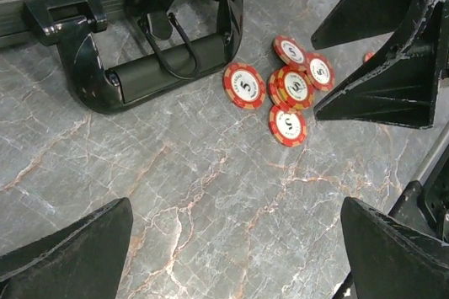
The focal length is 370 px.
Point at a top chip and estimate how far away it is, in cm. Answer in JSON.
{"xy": [291, 51], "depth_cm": 33.0}
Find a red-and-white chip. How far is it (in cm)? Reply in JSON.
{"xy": [243, 82], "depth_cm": 29.3}
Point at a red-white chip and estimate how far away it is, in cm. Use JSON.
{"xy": [320, 72], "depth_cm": 35.1}
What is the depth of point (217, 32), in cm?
26.8
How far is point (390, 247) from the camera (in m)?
0.101
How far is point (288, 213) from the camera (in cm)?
28.8
